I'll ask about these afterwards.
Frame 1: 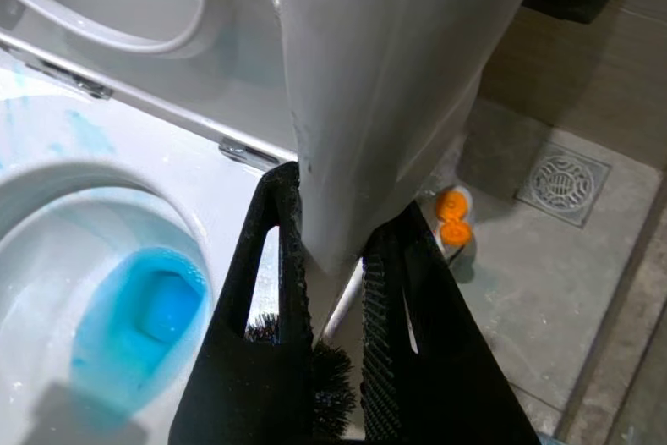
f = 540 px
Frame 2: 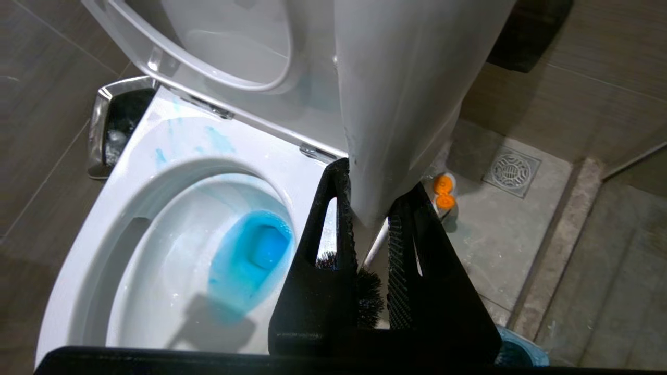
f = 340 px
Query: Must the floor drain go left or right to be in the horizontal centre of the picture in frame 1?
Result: Left.
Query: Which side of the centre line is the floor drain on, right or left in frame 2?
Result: Right.
